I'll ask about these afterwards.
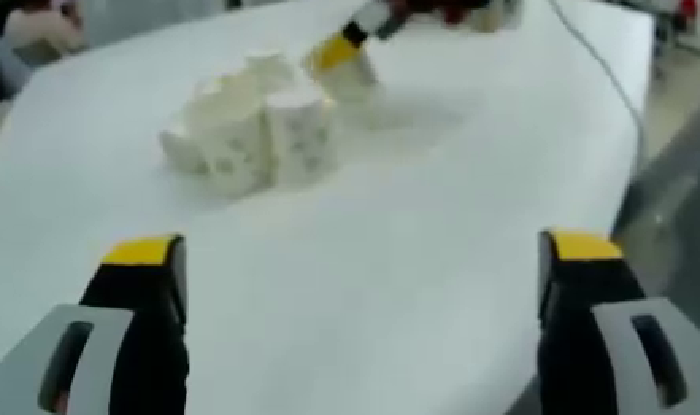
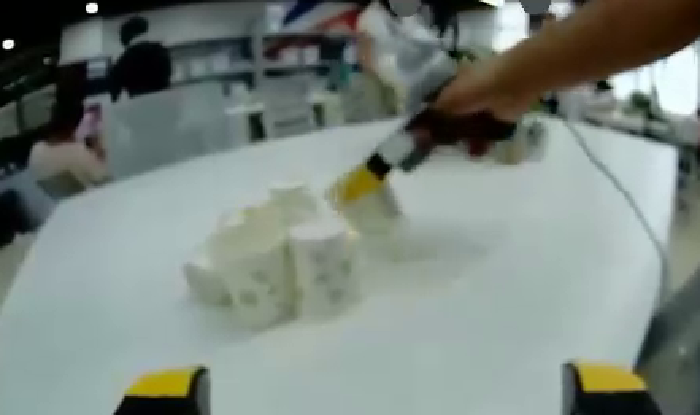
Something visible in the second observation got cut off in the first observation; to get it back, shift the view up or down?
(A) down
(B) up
B

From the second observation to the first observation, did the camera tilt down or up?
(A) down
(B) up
A

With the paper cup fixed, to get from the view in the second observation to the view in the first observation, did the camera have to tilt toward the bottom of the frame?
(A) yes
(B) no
A

